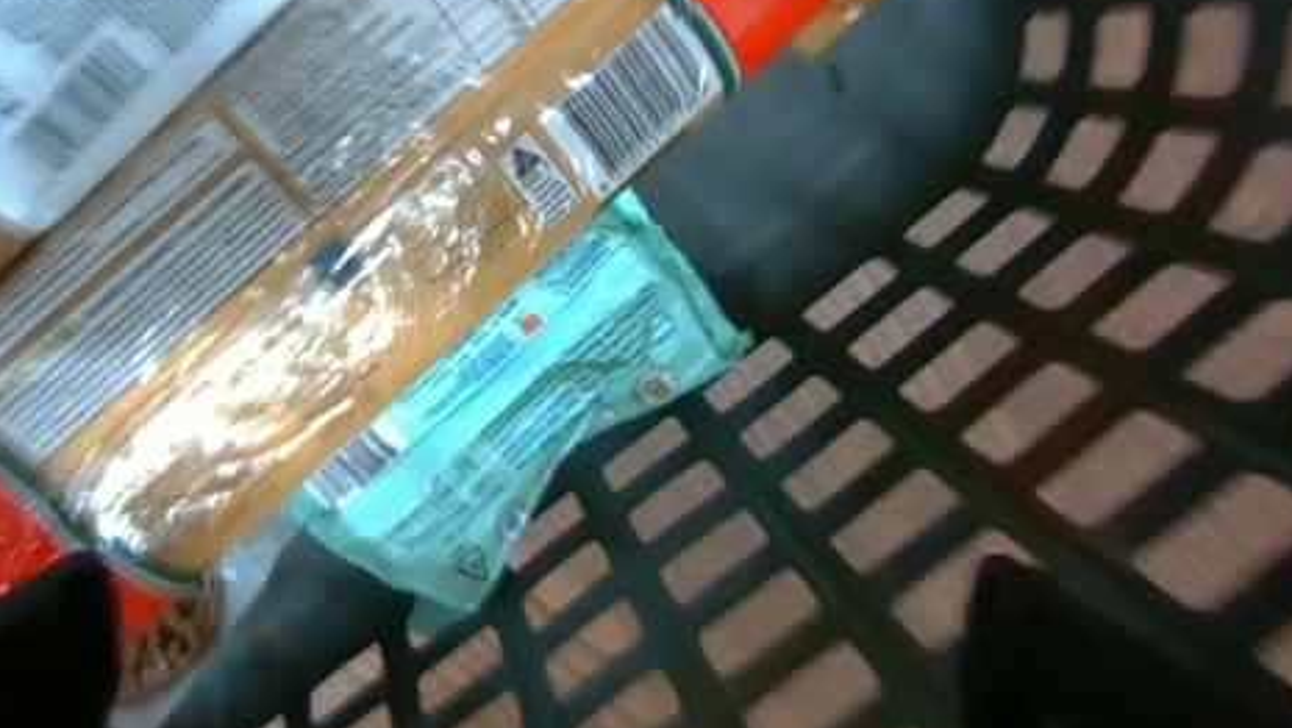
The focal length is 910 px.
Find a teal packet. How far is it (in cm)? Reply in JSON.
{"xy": [609, 337], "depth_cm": 24.3}
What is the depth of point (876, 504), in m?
0.198
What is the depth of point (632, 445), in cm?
26.2
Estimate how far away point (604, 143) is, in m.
0.219
